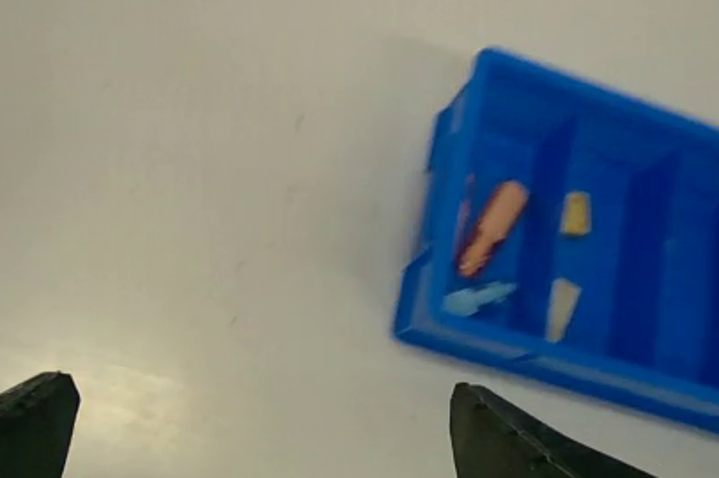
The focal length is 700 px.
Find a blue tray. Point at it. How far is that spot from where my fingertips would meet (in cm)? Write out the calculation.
Where the fingertips would meet: at (258, 394), depth ~ 14.9 cm
Blue tray: at (695, 204), depth ~ 55.7 cm
Ahead = object depth - fingertip depth = 55.7 - 14.9 = 40.8 cm
Right of the fingertips ~ 33.6 cm
Down from the fingertips ~ -10.7 cm
Total distance = sqrt(ahead**2 + right**2 + down**2) = sqrt(40.8**2 + 33.6**2 + (-10.7)**2) = 53.9 cm
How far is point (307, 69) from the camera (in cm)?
52.6
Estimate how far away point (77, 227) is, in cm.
47.0
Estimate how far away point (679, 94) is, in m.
0.586
